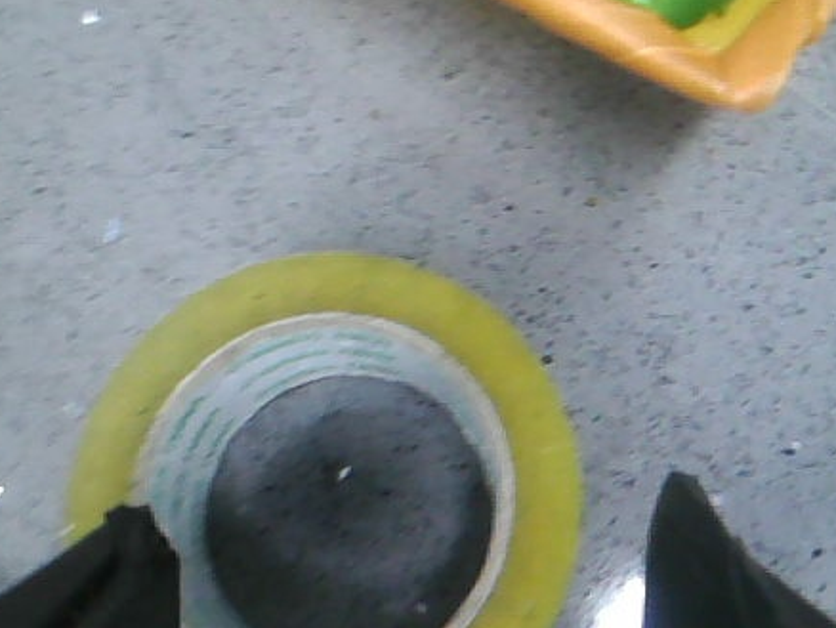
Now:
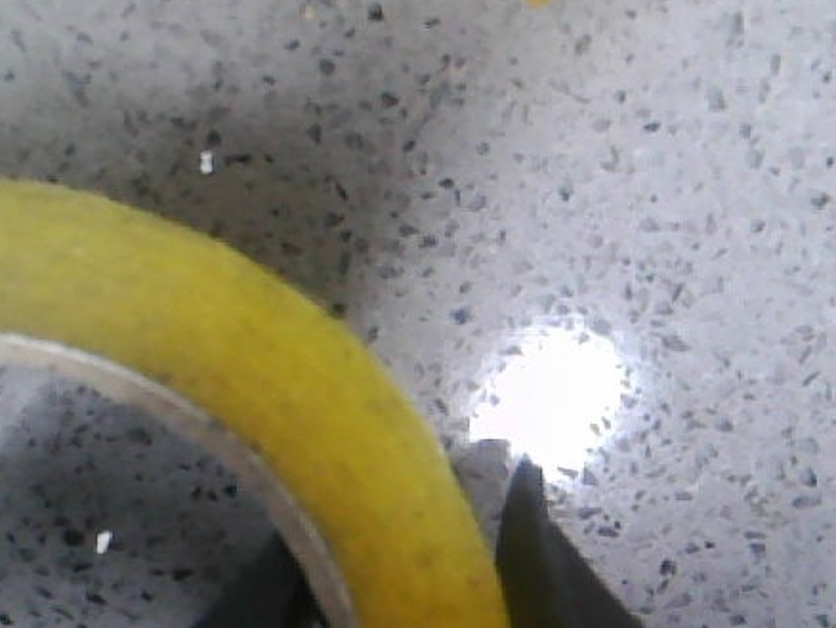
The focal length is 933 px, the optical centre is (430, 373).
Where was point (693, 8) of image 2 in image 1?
[675, 208]
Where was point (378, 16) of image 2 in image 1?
[510, 208]
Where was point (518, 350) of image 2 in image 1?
[577, 379]
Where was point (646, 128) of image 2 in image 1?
[650, 266]
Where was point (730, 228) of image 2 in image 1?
[697, 318]
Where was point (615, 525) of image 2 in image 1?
[633, 480]
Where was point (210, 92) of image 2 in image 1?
[423, 242]
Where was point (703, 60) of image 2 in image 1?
[680, 233]
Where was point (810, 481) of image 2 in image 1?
[747, 462]
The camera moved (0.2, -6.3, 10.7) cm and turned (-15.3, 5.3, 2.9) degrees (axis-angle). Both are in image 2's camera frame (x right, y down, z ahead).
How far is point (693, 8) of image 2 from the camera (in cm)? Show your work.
Same point in image 1: (675, 208)
Lens distortion: small
Corrected for the turn = (675, 208) rotated by (15.3, -5.3, -2.9) degrees = (586, -74)
Disparity in x = 586 − 693 = -107 px
Pixels from centre = 586 − 430 = 156 px
Depth = (focal length × move right − pixels from centre × move ahead) ÷ disparity = (933 × 0.2 − 156 × 10.7) ÷ (-107) = (186.6 − 1669.2) ÷ (-107) = -1482.6 ÷ (-107) = 13.9 cm
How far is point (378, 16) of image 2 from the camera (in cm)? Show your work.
Same point in image 1: (510, 208)
Lens distortion: small
Corrected for the turn = (510, 208) rotated by (15.3, -5.3, -2.9) degrees = (410, -70)
Disparity in y = -70 − 16 = -86 px
Pixels from centre = -70 − 373 = -443 px
Depth = (focal length × move down − pixels from centre × move ahead) ÷ disparity = (933 × (-6.3) − (-443) × 10.7) ÷ (-86) = (-5877.9 − (-4740.1)) ÷ (-86) = -1137.8 ÷ (-86) = 13.2 cm
